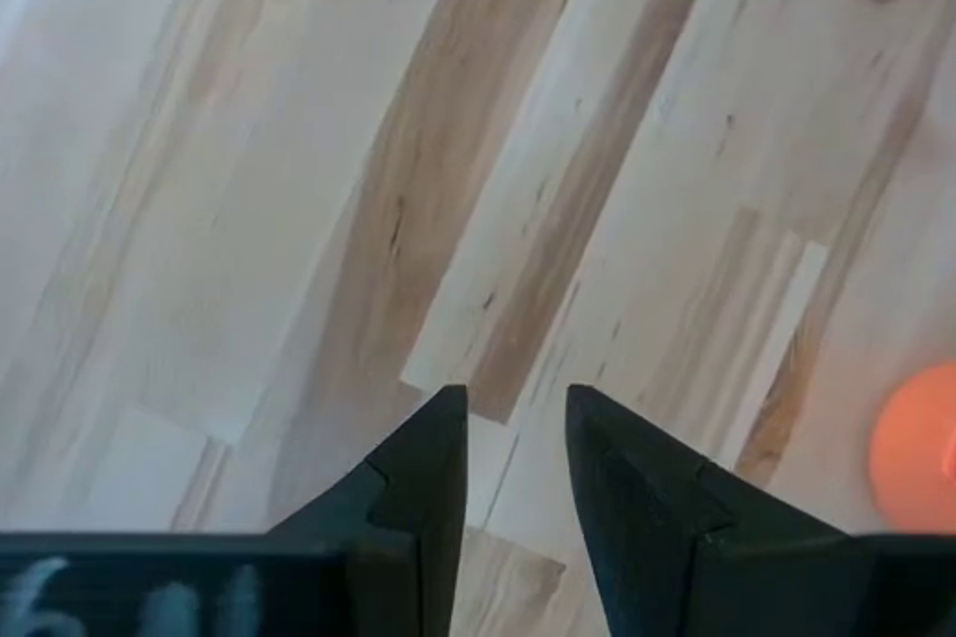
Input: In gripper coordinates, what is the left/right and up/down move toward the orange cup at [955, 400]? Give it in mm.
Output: 149 mm right, 39 mm down
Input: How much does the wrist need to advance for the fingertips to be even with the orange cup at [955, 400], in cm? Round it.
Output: approximately 8 cm
